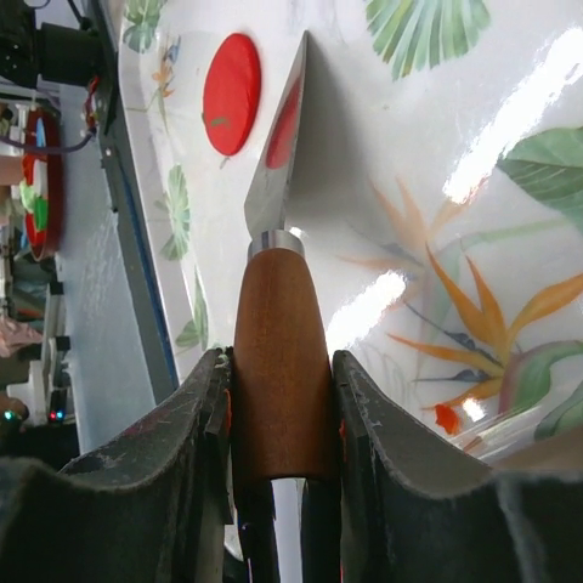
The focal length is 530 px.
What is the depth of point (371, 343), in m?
0.20
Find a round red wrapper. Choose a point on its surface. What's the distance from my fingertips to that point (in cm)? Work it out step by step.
Where the fingertips would meet: pixel (285, 367), depth: about 14.9 cm
Round red wrapper: pixel (232, 88), depth: about 28.3 cm
Forward = object depth - fingertip depth = 28.3 - 14.9 = 13.4 cm
Right of the fingertips: about -3.2 cm
Down from the fingertips: about -13.2 cm
Straight-line distance = sqrt(forward^2 + right^2 + down^2) = sqrt(13.4^2 + (-3.2)^2 + (-13.2)^2) = 19.1 cm
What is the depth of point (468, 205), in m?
0.16
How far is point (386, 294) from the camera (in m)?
0.19
